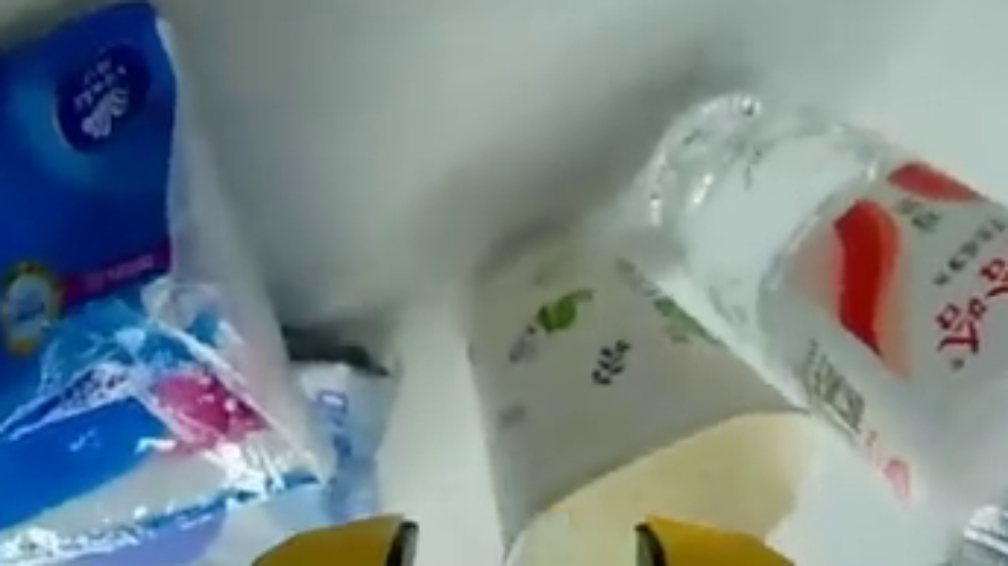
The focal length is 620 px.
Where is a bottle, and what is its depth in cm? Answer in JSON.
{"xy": [983, 362], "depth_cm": 7.3}
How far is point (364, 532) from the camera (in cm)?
9.8
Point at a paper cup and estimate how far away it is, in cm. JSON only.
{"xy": [622, 420], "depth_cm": 10.0}
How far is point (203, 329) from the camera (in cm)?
8.7
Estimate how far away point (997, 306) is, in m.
0.075
